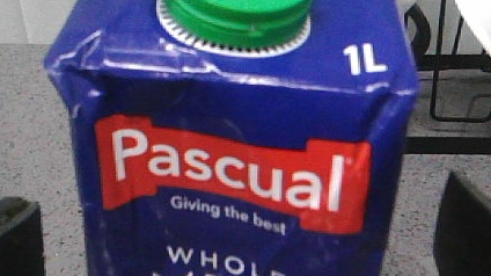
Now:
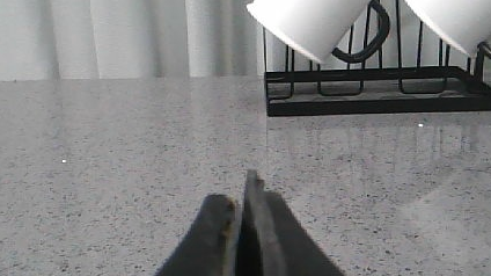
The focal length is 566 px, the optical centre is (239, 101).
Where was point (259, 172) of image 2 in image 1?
out of view
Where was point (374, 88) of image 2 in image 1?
hidden
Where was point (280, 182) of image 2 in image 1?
out of view
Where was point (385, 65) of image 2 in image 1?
hidden
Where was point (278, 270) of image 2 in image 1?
on the gripper
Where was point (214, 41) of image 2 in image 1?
hidden
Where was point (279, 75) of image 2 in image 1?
hidden
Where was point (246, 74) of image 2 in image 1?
hidden
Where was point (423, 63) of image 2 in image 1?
[454, 44]
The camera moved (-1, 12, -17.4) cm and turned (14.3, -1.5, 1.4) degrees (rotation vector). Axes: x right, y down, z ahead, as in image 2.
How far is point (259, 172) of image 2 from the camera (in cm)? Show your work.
Same point in image 1: out of view, so can't triangulate
Depth ≈ 43.1 cm
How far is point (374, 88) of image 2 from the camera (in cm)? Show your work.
Same point in image 1: hidden, so can't triangulate
Depth ≈ 63.0 cm
